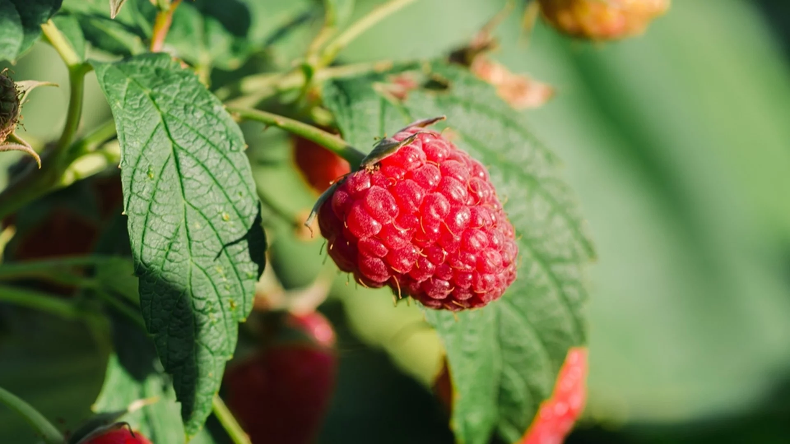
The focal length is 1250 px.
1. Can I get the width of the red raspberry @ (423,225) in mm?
17 mm.
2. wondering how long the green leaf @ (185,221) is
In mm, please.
41 mm.
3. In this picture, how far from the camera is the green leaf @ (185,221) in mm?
134 mm.
